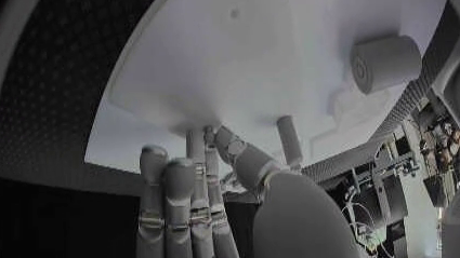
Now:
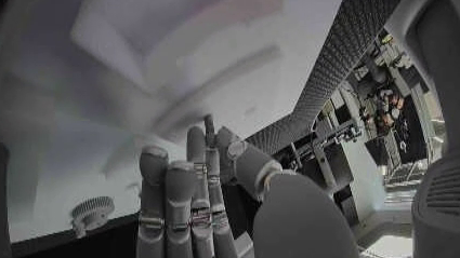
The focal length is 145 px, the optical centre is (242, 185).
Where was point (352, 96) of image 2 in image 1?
[412, 127]
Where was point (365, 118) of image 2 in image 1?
[425, 152]
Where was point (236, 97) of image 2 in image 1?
[346, 133]
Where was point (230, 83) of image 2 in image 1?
[348, 128]
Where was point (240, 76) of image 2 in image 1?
[353, 125]
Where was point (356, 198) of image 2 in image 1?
[408, 235]
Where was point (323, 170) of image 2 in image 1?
[380, 200]
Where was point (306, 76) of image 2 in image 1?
[379, 124]
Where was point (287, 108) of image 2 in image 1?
[363, 140]
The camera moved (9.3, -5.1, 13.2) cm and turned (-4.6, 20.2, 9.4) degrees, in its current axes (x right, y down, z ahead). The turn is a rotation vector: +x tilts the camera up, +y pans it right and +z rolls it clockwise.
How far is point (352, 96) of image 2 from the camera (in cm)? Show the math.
Same point in image 1: (412, 127)
Lens distortion: too large to triangulate
Depth ≈ 221.4 cm
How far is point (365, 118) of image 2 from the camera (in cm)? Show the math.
Same point in image 1: (425, 152)
Lens distortion: too large to triangulate
Depth ≈ 193.5 cm
